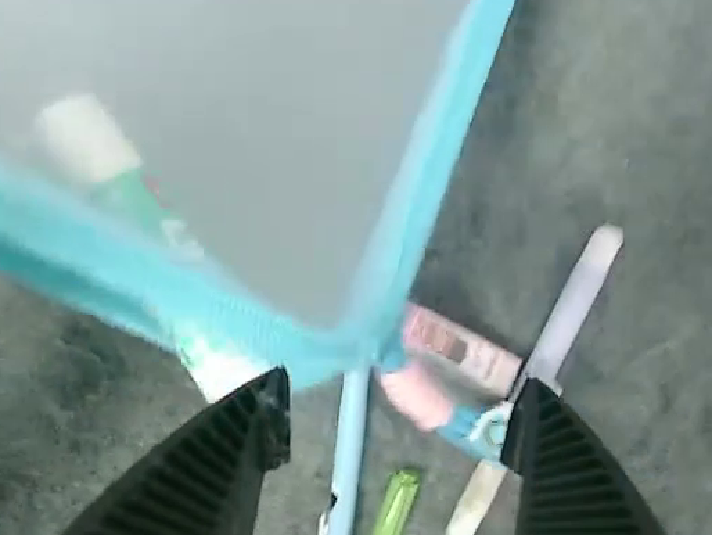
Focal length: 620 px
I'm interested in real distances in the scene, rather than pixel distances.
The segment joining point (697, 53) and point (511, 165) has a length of 8.0 centimeters.
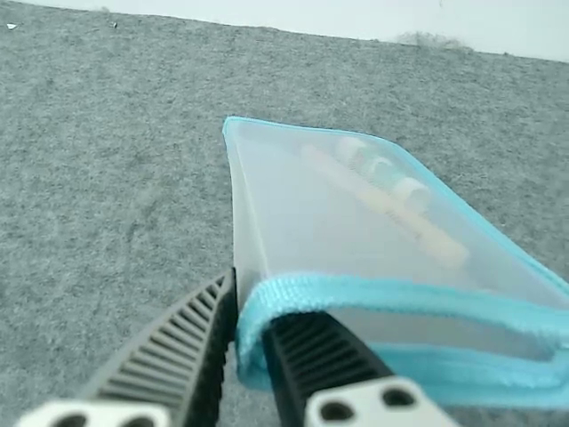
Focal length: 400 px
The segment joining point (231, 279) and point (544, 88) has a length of 30.1 centimeters.
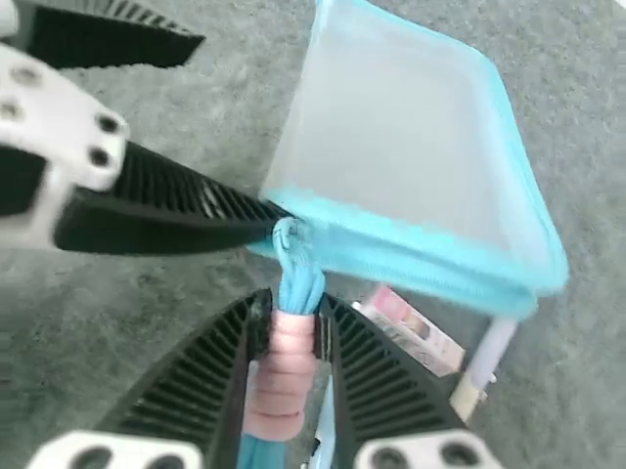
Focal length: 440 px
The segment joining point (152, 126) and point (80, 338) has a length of 12.5 centimeters.
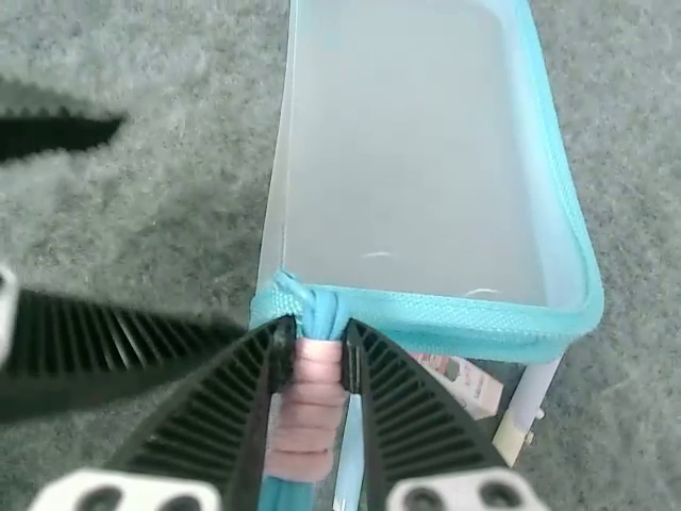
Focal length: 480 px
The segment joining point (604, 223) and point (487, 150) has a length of 7.2 centimeters.
